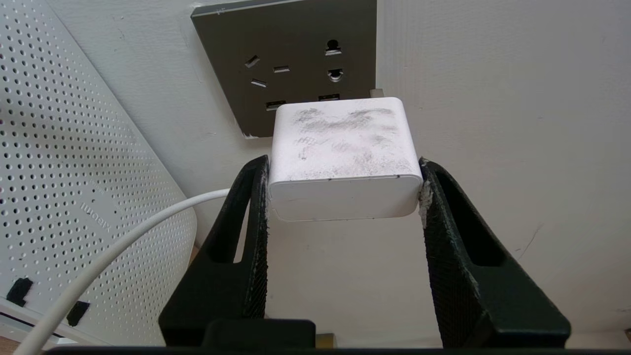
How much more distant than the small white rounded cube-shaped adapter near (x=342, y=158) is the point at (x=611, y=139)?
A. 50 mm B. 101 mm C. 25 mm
B
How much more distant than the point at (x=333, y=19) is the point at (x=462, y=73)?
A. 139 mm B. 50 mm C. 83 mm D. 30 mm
D
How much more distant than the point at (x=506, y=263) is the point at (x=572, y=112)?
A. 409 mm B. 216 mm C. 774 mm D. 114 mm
D
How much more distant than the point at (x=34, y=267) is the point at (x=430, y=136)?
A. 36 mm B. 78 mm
B
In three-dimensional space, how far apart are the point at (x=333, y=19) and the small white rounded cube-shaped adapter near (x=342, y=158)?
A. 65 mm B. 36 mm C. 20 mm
A
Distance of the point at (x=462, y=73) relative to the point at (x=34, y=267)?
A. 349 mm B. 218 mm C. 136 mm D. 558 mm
B
